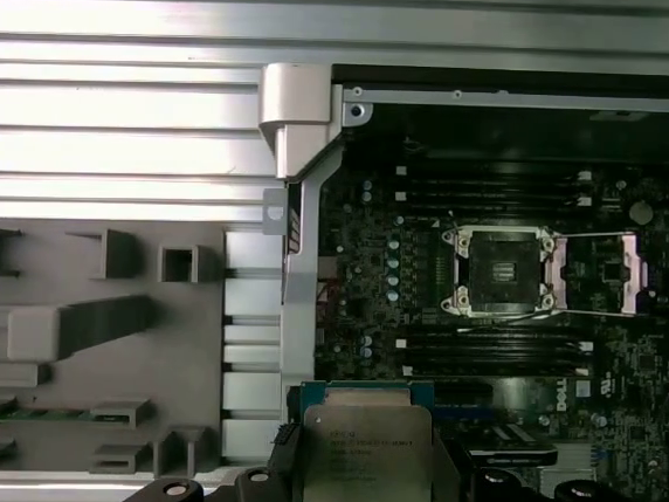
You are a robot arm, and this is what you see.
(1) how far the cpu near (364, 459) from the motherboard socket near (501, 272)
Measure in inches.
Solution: 10.3 inches
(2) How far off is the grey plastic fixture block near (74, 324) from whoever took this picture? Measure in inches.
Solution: 10.5 inches
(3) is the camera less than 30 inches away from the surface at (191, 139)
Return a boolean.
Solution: true
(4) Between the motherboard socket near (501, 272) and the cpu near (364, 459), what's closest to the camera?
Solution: the cpu
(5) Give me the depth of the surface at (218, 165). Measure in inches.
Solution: 15.7 inches
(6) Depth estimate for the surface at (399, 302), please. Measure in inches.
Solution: 14.7 inches
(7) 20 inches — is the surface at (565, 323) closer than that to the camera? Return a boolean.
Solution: true
